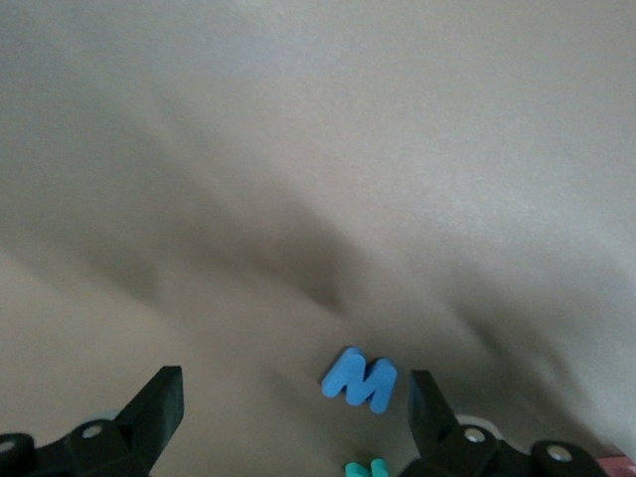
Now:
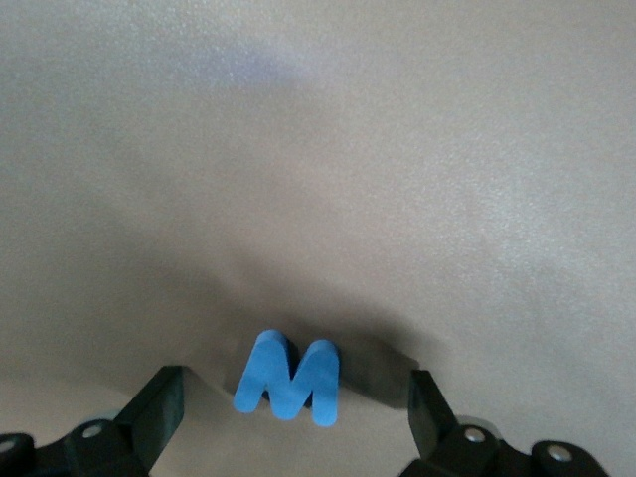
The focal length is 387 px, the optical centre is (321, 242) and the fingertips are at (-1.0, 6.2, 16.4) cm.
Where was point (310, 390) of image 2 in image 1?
[374, 389]
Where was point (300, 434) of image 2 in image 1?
[361, 416]
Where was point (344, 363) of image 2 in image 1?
[399, 375]
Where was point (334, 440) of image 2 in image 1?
[378, 423]
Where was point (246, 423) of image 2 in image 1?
[328, 403]
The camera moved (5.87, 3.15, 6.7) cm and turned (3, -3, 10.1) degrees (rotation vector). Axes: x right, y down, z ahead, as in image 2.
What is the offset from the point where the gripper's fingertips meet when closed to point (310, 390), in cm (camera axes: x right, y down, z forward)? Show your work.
Match in image 1: (374, 389)
Lens distortion: small
Without the rotation = (374, 389) rotated by (-3, 3, -10.1) degrees = (424, 400)
Shift in x = 424 - 310 = 114 px
Pixels from centre = 424 - 321 = 103 px
Depth = (focal length × move right - pixels from centre × move ahead) / shift = (387 × 5.87 - 103 × 6.7) / 114 = (2271.69 - 690.1) / 114 = 1581.59 / 114 = 13.9 cm
Right of the camera = (x - centre x) × depth / focal length = (310 - 321) × 13.9 / 387 = -0.4 cm
Down from the camera = (y - centre y) × depth / focal length = (390 - 242) × 13.9 / 387 = 5.3 cm
Offset = (right, down, depth) - fingertips = (-0.4, 5.3, 13.9) - (-1.0, 6.2, 16.4) = (0.6, -0.9, -2.5) cm
Between the fingers? maybe
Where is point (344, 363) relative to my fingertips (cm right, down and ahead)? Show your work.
Match in image 1: (399, 375)
Lens distortion: small
Without the rotation = (399, 375) rotated by (-3, 3, -10.1) degrees = (447, 382)
Shift in x = 447 - 344 = 103 px
Pixels from centre = 447 - 321 = 126 px
Depth = (focal length × move right - pixels from centre × move ahead) / shift = (387 × 5.87 - 126 × 6.7) / 103 = (2271.69 - 844.2) / 103 = 1427.49 / 103 = 13.9 cm
Right of the camera = (x - centre x) × depth / focal length = (344 - 321) × 13.9 / 387 = 0.8 cm
Down from the camera = (y - centre y) × depth / focal length = (363 - 242) × 13.9 / 387 = 4.3 cm
Offset = (right, down, depth) - fingertips = (0.8, 4.3, 13.9) - (-1.0, 6.2, 16.4) = (1.8, -1.9, -2.5) cm
Between the fingers? no
